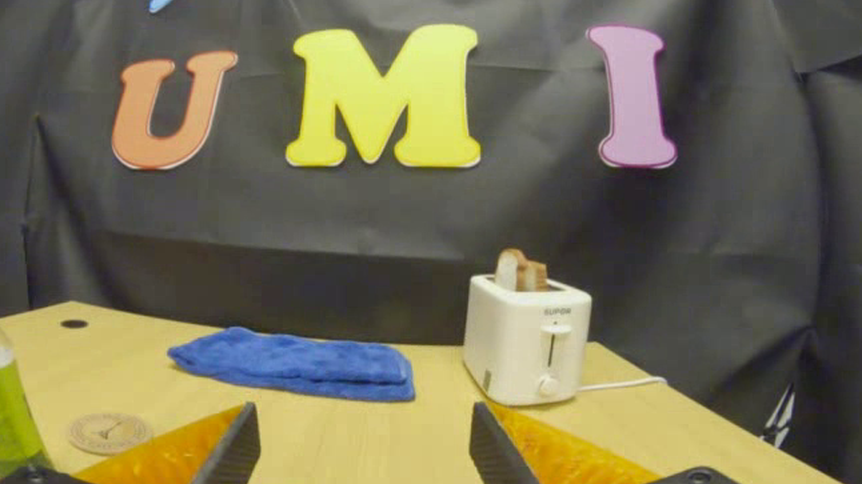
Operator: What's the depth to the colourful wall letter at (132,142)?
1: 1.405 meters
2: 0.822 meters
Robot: 2
